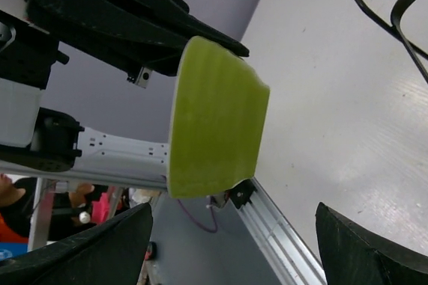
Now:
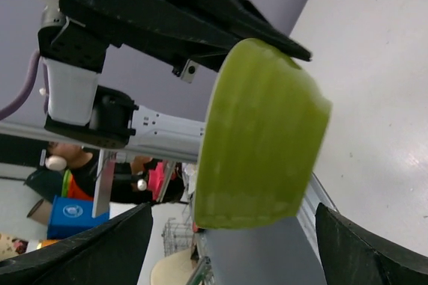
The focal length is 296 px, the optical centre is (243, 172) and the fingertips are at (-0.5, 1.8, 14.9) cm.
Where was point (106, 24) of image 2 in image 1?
[68, 32]
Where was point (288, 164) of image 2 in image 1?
[241, 141]
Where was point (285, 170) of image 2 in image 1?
[239, 146]
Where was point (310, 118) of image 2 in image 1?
[254, 102]
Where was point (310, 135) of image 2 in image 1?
[255, 114]
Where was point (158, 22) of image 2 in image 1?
[119, 28]
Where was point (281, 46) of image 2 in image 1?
[224, 44]
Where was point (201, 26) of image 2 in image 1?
[157, 31]
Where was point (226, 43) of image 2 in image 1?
[179, 44]
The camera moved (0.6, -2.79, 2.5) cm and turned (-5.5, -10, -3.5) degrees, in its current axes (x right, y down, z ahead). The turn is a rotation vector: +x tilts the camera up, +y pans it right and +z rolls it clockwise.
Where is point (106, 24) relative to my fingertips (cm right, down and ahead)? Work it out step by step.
Same point in image 1: (68, 32)
Lens distortion: small
Without the rotation = (68, 32) rotated by (5.5, 10, 3.5) degrees = (134, 0)
Disparity in x = 134 - 106 = 28 px
Pixels from centre = 134 - 243 = -109 px
Depth = (focal length × move right - pixels from centre × move ahead) / disparity = (296 × 0.6 - (-109) × 2.5) / 28 = (177.6 - (-272.5)) / 28 = 450.1 / 28 = 16.1 cm
Right of the camera ≈ -7.5 cm
Down from the camera ≈ -8.2 cm
Offset = (right, down, depth) - fingertips = (-7.5, -8.2, 16.1) - (-0.5, 1.8, 14.9) = (-7.0, -10.0, 1.2) cm
Between the fingers? no
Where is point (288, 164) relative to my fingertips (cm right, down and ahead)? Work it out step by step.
Same point in image 1: (241, 141)
Lens distortion: small
Without the rotation = (241, 141) rotated by (5.5, 10, 3.5) degrees = (296, 113)
Disparity in y = 113 - 164 = -51 px
Pixels from centre = 113 - 172 = -59 px
Depth = (focal length × move down - pixels from centre × move ahead) / disparity = (296 × (-2.79) - (-59) × 2.5) / (-51) = (-825.84 - (-147.5)) / (-51) = -678.34 / (-51) = 13.3 cm
Right of the camera = (x - centre x) × depth / focal length = (288 - 243) × 13.3 / 296 = 2.0 cm
Down from the camera = (y - centre y) × depth / focal length = (164 - 172) × 13.3 / 296 = -0.4 cm
Offset = (right, down, depth) - fingertips = (2.0, -0.4, 13.3) - (-0.5, 1.8, 14.9) = (2.5, -2.2, -1.6) cm
Between the fingers? no
